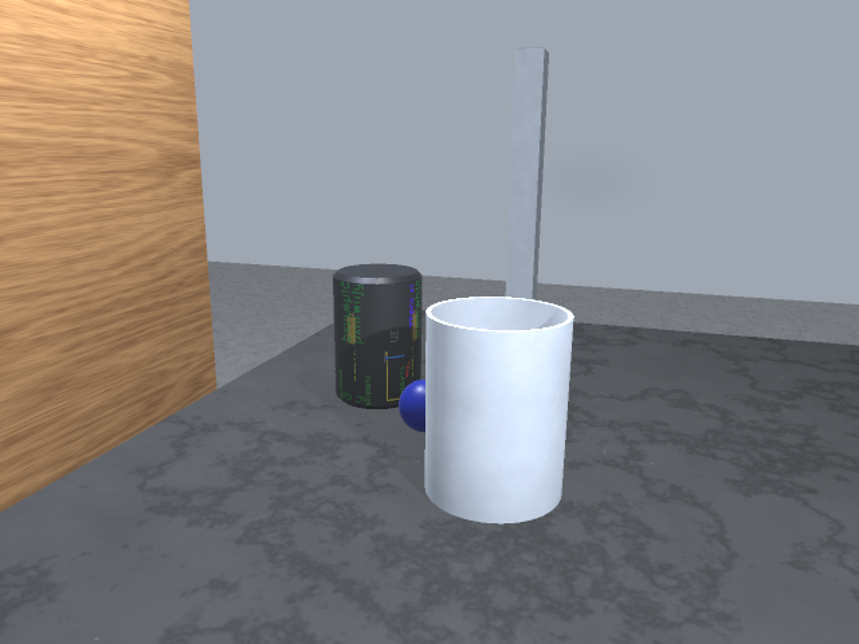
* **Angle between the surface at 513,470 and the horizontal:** 90 deg
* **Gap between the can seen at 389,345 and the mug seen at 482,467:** 2.9 inches
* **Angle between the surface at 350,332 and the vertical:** 0 deg
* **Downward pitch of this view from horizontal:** 15 deg
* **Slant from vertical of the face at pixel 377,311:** 0 deg
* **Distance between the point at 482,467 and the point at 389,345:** 7.2 inches
